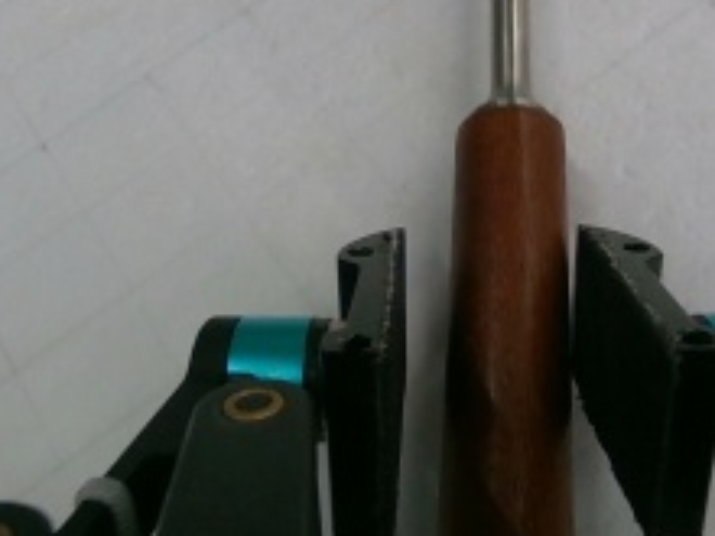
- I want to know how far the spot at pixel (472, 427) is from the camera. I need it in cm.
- roughly 8.3 centimetres
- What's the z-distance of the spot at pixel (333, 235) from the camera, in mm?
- roughly 126 millimetres
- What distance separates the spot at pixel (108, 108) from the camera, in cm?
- roughly 14.5 centimetres
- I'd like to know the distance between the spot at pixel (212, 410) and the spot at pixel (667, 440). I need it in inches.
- roughly 1.7 inches
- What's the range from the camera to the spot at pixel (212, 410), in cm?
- roughly 6.9 centimetres
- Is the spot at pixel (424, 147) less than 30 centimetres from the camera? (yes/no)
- yes
